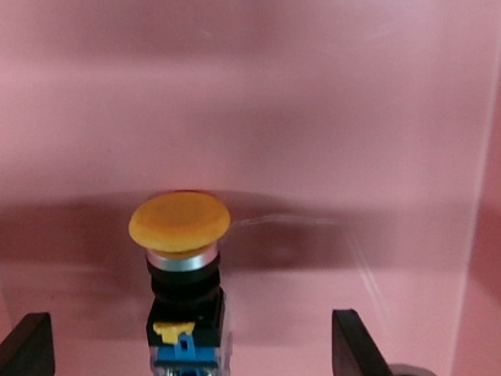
Operator: How far must the fingertips go to be at the button at <183, 283>, in m?
Robot: 0.019 metres.
